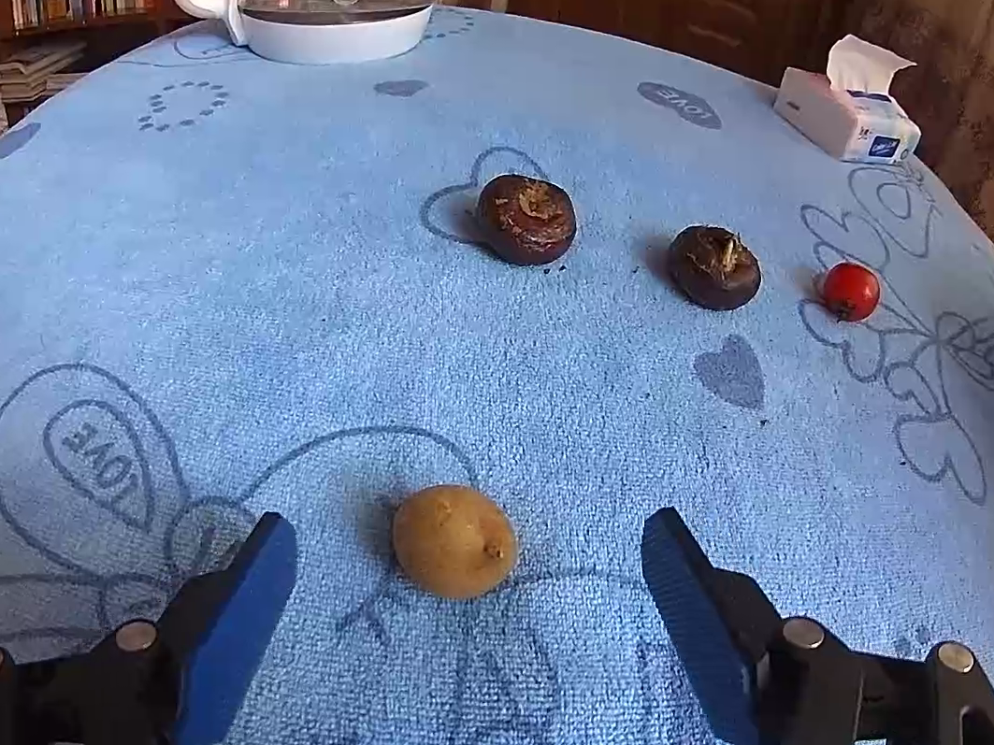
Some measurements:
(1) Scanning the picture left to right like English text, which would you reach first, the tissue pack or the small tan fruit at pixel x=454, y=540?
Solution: the small tan fruit
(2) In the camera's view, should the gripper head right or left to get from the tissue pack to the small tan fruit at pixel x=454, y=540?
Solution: left
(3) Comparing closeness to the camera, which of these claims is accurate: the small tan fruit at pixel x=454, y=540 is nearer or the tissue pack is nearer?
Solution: the small tan fruit is nearer
